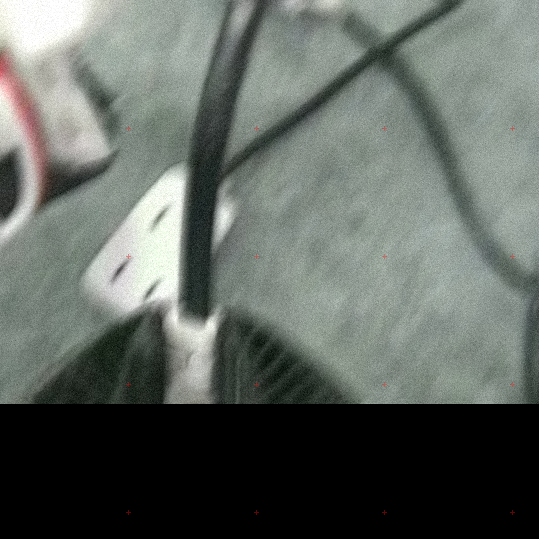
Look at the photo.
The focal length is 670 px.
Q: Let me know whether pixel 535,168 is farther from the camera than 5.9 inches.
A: Yes
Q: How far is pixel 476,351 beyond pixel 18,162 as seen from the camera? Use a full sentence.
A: Seen from the camera, pixel 476,351 lies further off than pixel 18,162 by about 5.3 inches.
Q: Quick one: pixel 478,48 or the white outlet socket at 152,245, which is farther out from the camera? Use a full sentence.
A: Depth comparison of the white outlet socket at 152,245 and pixel 478,48: the farther is pixel 478,48.
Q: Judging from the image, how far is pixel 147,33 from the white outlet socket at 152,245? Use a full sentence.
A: The distance from pixel 147,33 to the white outlet socket at 152,245 is 3.5 inches.
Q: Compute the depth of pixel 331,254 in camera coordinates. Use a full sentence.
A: The camera's distance to pixel 331,254 comes out to 9.8 inches.
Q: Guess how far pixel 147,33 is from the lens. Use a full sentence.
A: Pixel 147,33 lies at roughly 10.2 inches from the camera.
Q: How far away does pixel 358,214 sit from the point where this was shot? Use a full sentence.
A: The estimated depth of pixel 358,214 from the camera is 10.1 inches.
